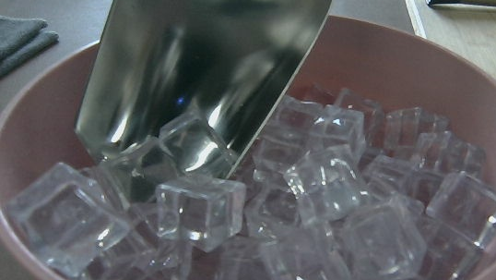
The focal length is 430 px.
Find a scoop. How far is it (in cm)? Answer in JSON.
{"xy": [213, 28], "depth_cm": 21.6}
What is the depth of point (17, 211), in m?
0.14
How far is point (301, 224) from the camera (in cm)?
16.8
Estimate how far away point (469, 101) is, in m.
0.20
